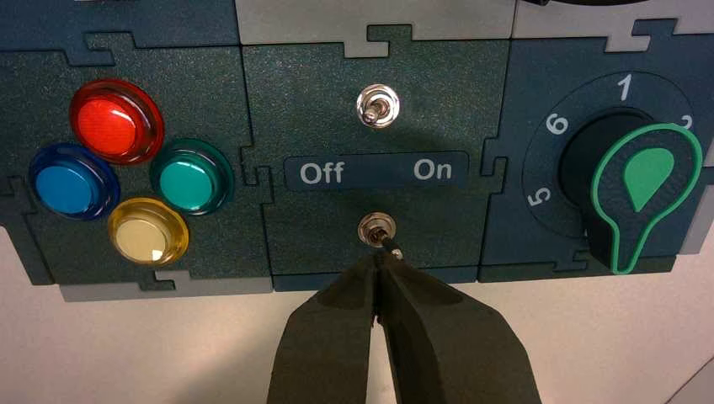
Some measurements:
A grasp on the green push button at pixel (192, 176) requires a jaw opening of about 0.03 metres.
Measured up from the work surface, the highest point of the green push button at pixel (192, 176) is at 0.09 metres.
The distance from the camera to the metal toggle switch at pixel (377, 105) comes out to 0.14 metres.
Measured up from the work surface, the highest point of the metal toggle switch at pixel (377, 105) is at 0.08 metres.
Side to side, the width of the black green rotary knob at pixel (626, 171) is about 0.05 metres.
